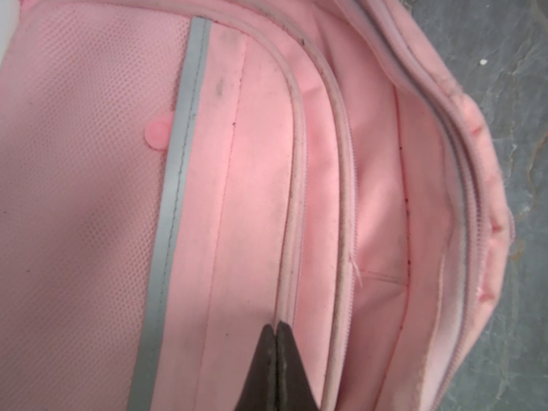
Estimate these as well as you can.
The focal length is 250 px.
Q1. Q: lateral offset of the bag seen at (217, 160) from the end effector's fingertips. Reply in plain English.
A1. The sideways correction needed to align the end effector with the bag seen at (217, 160) is 2.5cm to the left.

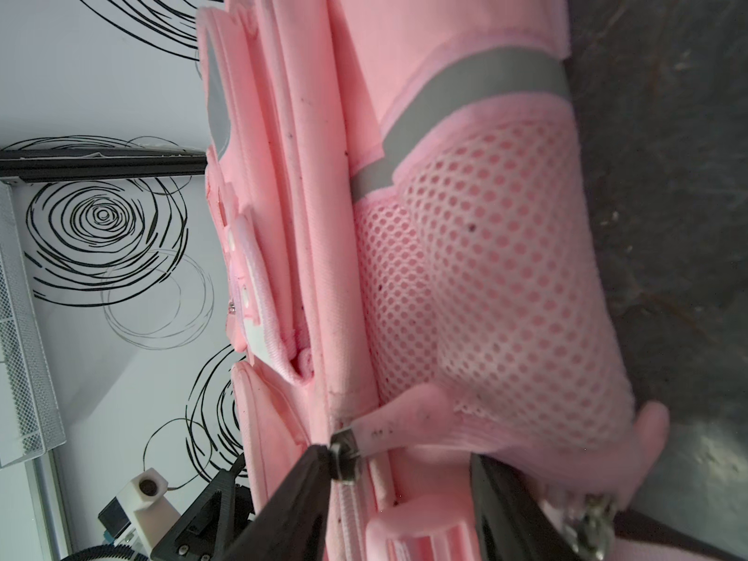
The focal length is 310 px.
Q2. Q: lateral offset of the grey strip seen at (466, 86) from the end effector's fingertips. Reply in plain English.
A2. The sideways correction needed to align the end effector with the grey strip seen at (466, 86) is 1.4cm to the right.

